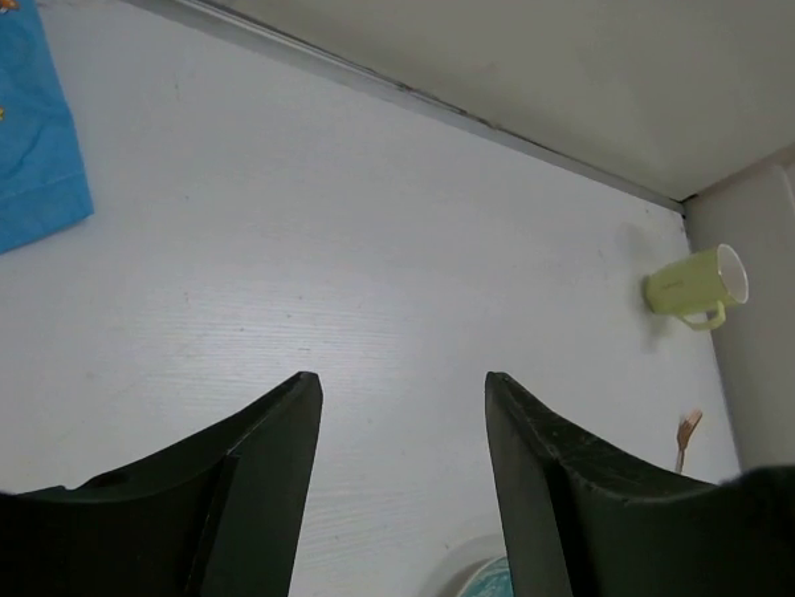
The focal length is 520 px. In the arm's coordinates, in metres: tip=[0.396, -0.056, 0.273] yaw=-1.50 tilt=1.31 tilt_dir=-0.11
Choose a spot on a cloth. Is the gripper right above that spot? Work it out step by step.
Cloth: at (40, 191)
Going straight down, the gripper lands at: (194, 461)
Offset right in the picture: about -0.121 m
Offset up in the picture: about 0.159 m
Picture right, in the arm's axes = (cos(yaw), sin(yaw)) = (cos(-1.50), sin(-1.50)) = (0.071, -0.997)
Picture up, in the arm's axes = (-sin(yaw), cos(yaw)) = (0.997, 0.071)
Move = offset right * picture right + offset up * picture up = -0.121 * (0.071, -0.997) + 0.159 * (0.997, 0.071) = (0.150, 0.132) m
Target = tip + move = (0.396, -0.056) + (0.150, 0.132) = (0.546, 0.076) m
Length of the move = sqrt(0.150^2 + 0.132^2) = 0.200 m
Lined up (within 0.02 m)? 0.200 >= 0.02, so no
